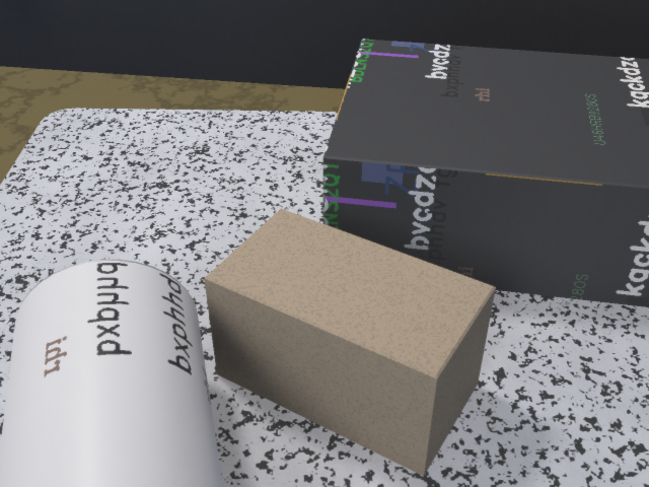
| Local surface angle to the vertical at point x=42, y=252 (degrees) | 90 degrees |
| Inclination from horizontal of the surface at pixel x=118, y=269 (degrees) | 14 degrees |
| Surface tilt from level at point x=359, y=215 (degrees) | 90 degrees |
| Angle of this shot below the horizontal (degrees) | 39 degrees |
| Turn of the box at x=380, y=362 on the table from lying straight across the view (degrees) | 31 degrees |
